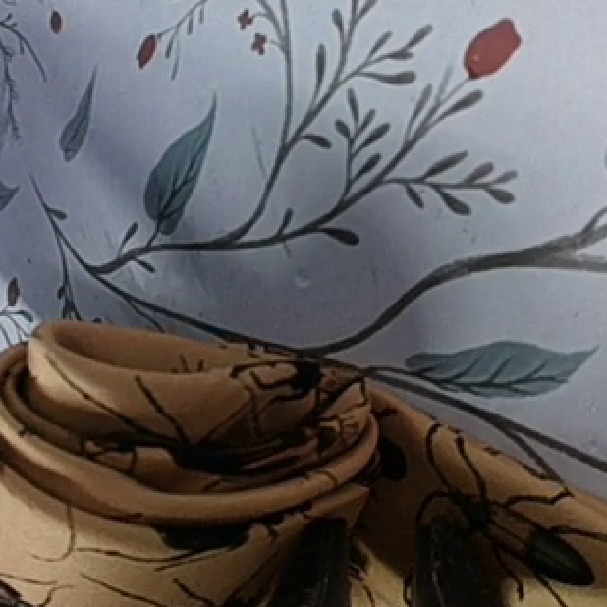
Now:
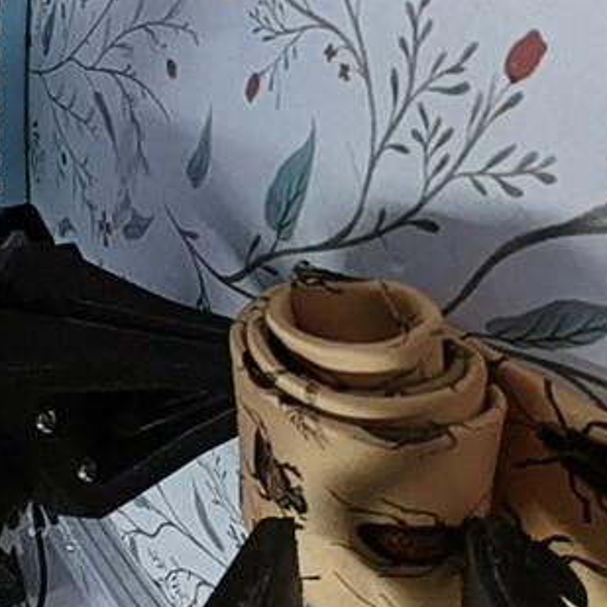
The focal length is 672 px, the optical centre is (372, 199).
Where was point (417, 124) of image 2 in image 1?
[344, 114]
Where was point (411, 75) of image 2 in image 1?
[343, 56]
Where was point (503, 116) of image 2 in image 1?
[455, 117]
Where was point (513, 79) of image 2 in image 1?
[473, 74]
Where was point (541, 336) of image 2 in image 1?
[475, 381]
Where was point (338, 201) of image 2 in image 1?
[235, 195]
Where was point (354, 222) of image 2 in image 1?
[252, 222]
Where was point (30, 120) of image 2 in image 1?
out of view
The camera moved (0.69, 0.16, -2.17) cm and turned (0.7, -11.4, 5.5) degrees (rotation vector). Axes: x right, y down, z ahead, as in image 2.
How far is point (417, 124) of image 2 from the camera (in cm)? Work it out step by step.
In image 1: (344, 114)
Lens distortion: small
Corrected for the turn = (344, 114) rotated by (-0.7, 11.4, -5.5) degrees = (471, 118)
Parallax in x = 471 - 417 = 54 px
Pixels from centre = 471 - 372 = 99 px
Depth = (focal length × move right - pixels from centre × move ahead) / parallax = (672 × 0.69 - 99 × (-2.17)) / 54 = (463.68 - (-214.83)) / 54 = 678.51 / 54 = 12.6 cm
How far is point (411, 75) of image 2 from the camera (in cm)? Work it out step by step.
In image 1: (343, 56)
Lens distortion: small
Corrected for the turn = (343, 56) rotated by (-0.7, 11.4, -5.5) degrees = (464, 60)
Parallax in x = 464 - 411 = 53 px
Pixels from centre = 464 - 372 = 92 px
Depth = (focal length × move right - pixels from centre × move ahead) / parallax = (672 × 0.69 - 92 × (-2.17)) / 53 = (463.68 - (-199.64)) / 53 = 663.32 / 53 = 12.5 cm
